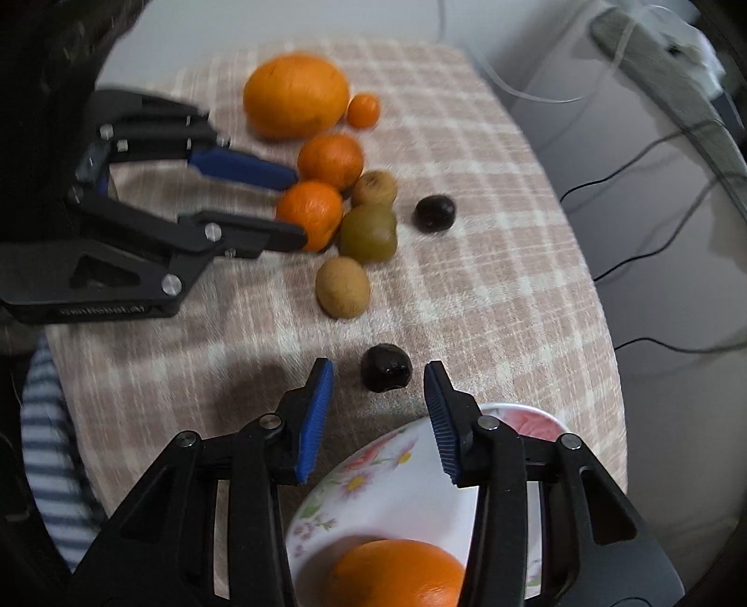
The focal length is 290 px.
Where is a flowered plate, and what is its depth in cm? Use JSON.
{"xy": [392, 490], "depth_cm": 12.3}
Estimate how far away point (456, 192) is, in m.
0.19
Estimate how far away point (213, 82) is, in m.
0.18
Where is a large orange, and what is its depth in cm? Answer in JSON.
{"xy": [297, 95], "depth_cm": 13.5}
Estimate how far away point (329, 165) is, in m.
0.14
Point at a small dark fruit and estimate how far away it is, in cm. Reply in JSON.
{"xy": [385, 365], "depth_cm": 13.2}
